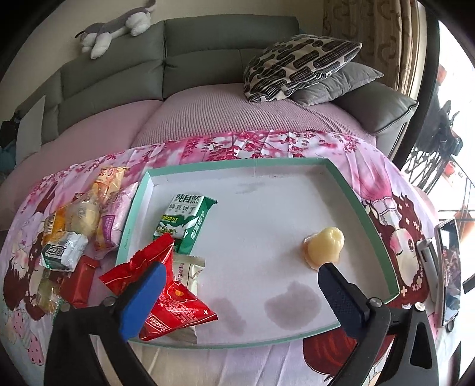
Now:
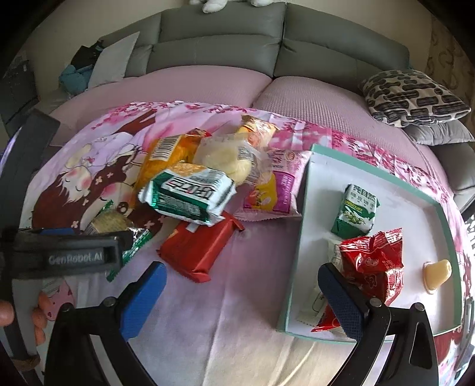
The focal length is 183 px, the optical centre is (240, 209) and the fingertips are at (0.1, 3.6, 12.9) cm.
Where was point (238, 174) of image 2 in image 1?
[86, 228]
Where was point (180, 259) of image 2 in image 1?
[69, 297]
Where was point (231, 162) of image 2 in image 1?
[79, 222]
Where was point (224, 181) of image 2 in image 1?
[73, 238]
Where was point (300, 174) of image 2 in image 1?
[122, 210]
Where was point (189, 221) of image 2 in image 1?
[67, 271]
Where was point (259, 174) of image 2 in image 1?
[99, 221]
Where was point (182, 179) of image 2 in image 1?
[54, 245]
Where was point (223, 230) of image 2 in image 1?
[81, 271]
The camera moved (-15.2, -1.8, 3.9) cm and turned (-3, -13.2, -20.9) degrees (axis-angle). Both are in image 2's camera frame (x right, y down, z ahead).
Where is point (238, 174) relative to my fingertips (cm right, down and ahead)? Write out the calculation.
Match in image 1: (86, 228)
Lens distortion: too large to triangulate
Estimated depth ≈ 18.0 cm
Right of the camera = (x - centre x) * depth / focal length = (238 - 240) * 18.0 / 183 = -0.2 cm
Down from the camera = (y - centre y) * depth / focal length = (174 - 209) * 18.0 / 183 = -3.4 cm
From the fingertips = (right, down, depth) - fingertips = (-0.2, -3.4, 18.0) - (0.1, 3.6, 12.9) = (-0.3, -7.0, 5.1) cm
Between the fingers? no
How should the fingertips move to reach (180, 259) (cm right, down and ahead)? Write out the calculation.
Match in image 1: (69, 297)
Lens distortion: too large to triangulate
Estimated depth ≈ 13.6 cm
Right of the camera ≈ -4.8 cm
Down from the camera ≈ 4.0 cm
From the fingertips = (right, down, depth) - fingertips = (-4.8, 4.0, 13.6) - (0.1, 3.6, 12.9) = (-4.9, 0.4, 0.7) cm
Between the fingers? maybe
